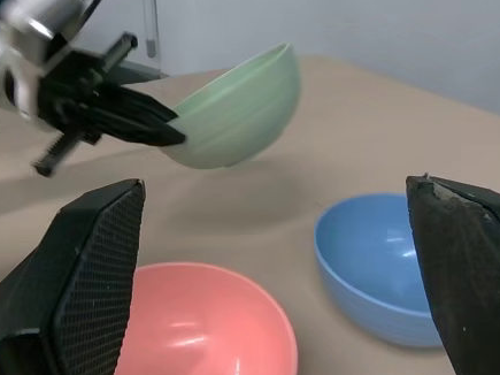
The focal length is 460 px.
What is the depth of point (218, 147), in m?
0.357
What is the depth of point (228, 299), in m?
0.297
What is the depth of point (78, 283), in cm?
6.4
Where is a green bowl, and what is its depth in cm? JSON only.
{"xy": [233, 119], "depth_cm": 34.9}
